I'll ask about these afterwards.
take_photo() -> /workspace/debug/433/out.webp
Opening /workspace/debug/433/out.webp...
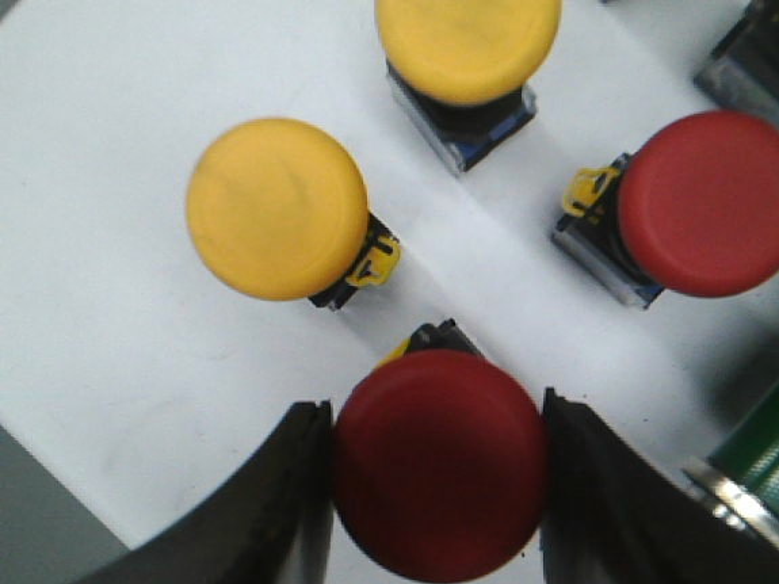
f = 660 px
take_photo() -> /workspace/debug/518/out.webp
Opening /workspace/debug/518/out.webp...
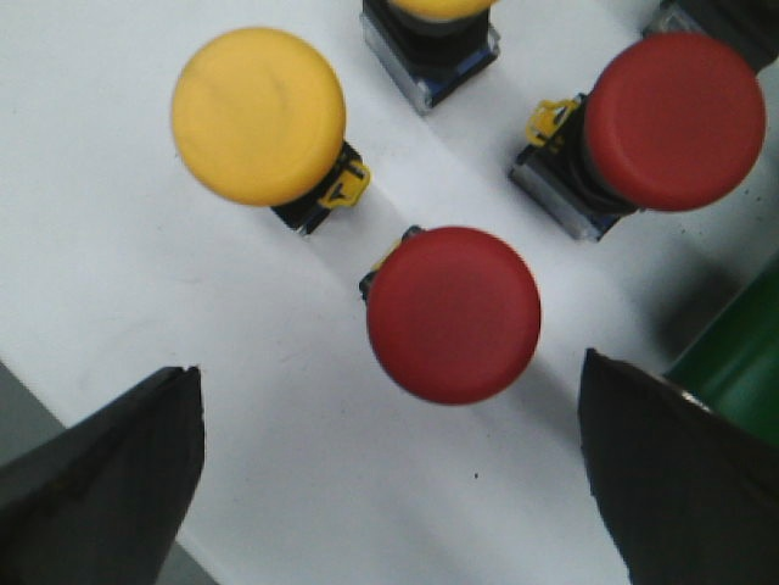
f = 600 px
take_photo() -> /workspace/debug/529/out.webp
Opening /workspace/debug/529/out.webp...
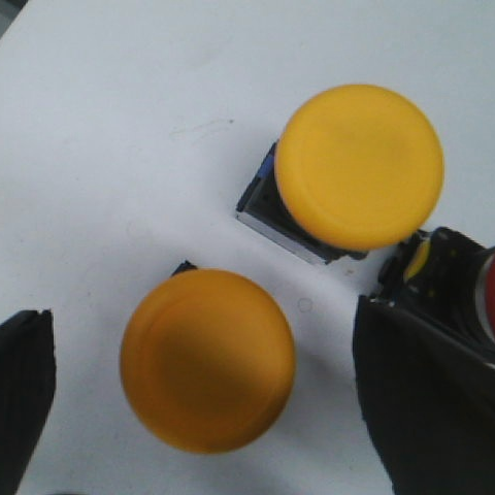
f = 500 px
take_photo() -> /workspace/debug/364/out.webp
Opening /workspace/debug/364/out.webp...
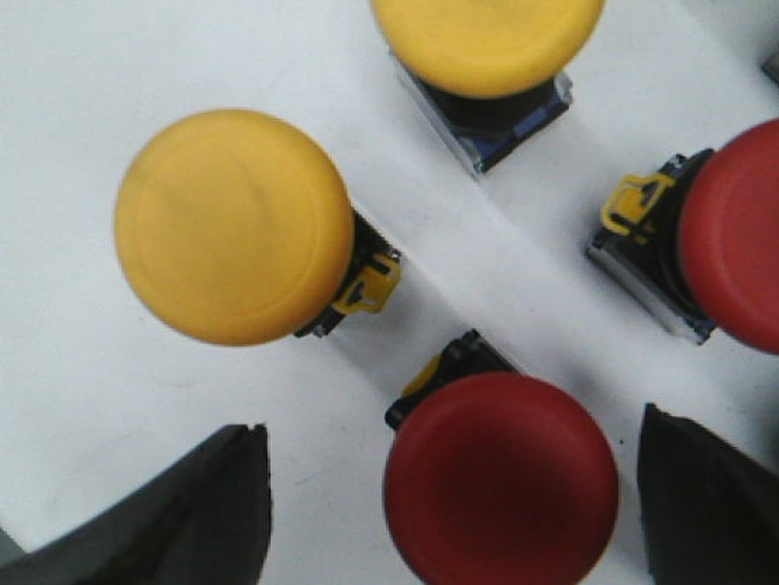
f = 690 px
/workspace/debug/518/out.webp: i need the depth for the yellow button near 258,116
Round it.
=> about 5 inches
